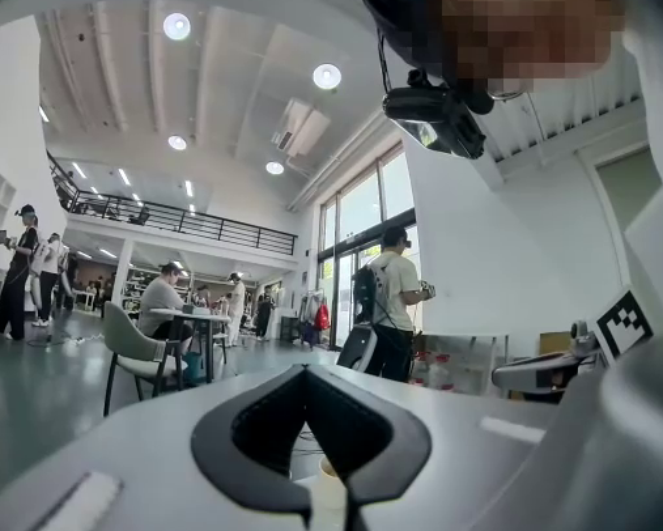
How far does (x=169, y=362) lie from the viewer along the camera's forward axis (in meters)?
0.915

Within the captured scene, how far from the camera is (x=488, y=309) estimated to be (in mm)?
1990

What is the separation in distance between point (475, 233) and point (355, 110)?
4102 mm

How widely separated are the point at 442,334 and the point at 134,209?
8.304m

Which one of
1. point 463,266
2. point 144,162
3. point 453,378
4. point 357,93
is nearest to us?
point 453,378

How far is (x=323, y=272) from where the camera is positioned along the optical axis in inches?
234.12

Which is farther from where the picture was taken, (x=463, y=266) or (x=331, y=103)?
(x=331, y=103)

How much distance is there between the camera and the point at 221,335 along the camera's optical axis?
2.455m

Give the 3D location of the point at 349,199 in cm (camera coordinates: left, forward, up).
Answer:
(-53.5, 544.8, 186.2)

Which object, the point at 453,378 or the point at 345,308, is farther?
the point at 345,308

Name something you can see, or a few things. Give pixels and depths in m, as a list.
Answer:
- chair (127,352): 0.656 m
- table (204,318): 1.466 m

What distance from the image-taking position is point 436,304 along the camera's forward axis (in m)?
2.551

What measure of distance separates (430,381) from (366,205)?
395.9 centimetres

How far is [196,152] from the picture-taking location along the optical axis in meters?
5.360

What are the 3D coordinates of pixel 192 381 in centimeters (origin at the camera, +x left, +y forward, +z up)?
(136.1, 150.9, -117.6)

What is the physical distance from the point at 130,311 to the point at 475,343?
23.384 ft

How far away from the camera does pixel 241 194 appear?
6330mm

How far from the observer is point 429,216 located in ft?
9.410
